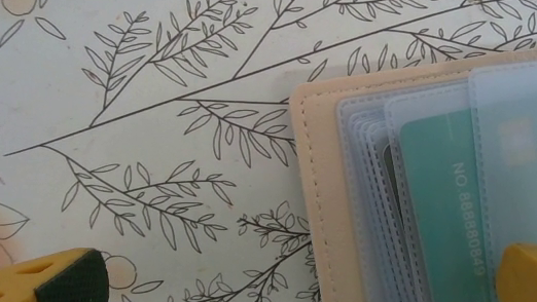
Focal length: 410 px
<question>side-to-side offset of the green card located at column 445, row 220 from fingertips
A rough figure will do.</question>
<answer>right 0.03 metres</answer>
